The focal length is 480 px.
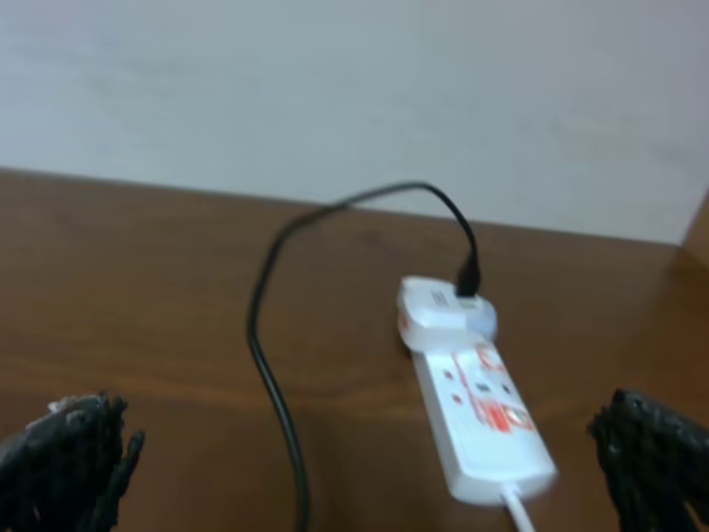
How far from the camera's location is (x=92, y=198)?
55.6 cm

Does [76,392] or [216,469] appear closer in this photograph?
[216,469]

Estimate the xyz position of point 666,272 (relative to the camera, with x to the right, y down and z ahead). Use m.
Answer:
(0.376, 0.008, 0.575)

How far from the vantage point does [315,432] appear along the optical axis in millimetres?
306

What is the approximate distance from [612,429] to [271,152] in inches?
21.64

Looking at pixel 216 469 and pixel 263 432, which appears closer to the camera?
pixel 216 469

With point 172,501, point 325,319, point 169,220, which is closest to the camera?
point 172,501

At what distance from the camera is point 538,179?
63.5 centimetres

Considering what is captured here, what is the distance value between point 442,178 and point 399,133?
0.083 metres

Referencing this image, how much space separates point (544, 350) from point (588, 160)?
0.336 metres

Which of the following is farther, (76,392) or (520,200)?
(520,200)

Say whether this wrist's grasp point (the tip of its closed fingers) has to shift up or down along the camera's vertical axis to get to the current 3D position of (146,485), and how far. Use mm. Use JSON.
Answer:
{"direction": "down", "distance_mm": 86}

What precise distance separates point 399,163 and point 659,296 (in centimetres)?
33.2

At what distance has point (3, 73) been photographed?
522 mm

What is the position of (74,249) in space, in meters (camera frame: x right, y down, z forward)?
(-0.269, -0.016, 0.456)

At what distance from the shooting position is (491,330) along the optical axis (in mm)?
350

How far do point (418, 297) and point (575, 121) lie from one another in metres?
0.393

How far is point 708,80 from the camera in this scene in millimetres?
585

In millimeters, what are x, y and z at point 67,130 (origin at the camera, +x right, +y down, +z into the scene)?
(-338, -159, 558)

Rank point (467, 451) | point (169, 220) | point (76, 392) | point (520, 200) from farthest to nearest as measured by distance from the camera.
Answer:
point (520, 200), point (169, 220), point (76, 392), point (467, 451)

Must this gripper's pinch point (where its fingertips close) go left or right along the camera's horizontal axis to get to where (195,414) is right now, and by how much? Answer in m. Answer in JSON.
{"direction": "left", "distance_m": 0.101}

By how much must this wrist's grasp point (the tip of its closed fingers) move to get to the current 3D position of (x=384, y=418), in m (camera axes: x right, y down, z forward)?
(0.021, 0.069, 0.228)

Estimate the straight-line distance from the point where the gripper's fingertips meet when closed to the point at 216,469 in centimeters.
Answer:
21.3

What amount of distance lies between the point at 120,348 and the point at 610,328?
0.427 metres

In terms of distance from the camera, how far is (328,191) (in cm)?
62.1

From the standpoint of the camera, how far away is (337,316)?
417 millimetres

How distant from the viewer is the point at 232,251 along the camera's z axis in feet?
1.600
